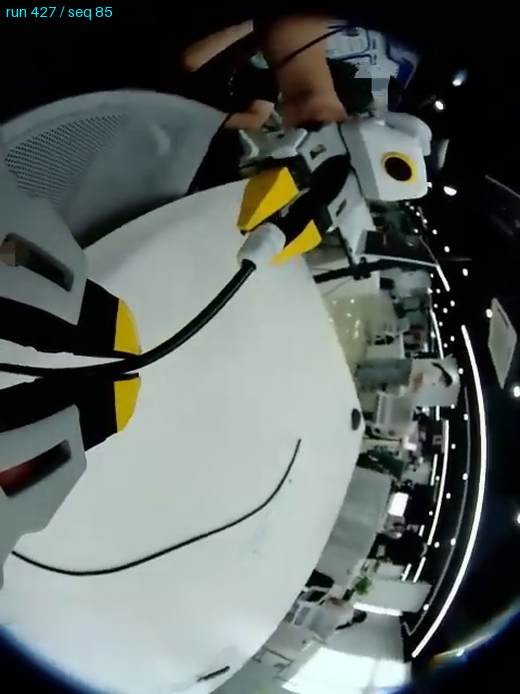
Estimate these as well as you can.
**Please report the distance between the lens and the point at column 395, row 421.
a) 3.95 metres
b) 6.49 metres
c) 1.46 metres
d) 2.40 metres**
d) 2.40 metres

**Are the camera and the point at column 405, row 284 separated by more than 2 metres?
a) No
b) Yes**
b) Yes

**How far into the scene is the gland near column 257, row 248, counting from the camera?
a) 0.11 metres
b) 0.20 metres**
a) 0.11 metres

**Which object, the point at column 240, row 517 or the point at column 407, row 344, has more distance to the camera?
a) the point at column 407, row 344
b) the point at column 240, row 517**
a) the point at column 407, row 344

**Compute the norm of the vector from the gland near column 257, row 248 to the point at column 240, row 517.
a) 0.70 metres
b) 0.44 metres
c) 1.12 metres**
b) 0.44 metres

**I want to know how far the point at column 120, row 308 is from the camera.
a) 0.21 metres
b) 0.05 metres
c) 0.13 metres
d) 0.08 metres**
d) 0.08 metres

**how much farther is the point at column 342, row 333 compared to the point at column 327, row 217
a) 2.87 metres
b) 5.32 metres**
a) 2.87 metres

